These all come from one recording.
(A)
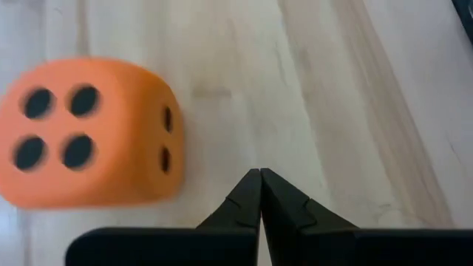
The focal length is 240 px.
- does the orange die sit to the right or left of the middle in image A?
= left
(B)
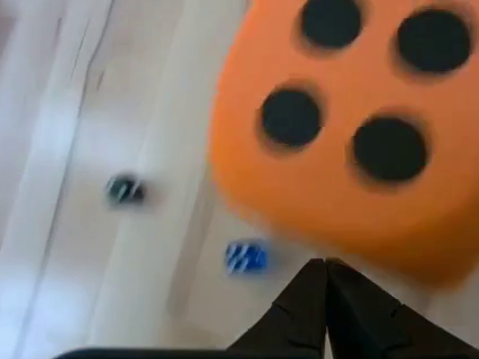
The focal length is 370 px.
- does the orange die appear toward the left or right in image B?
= right
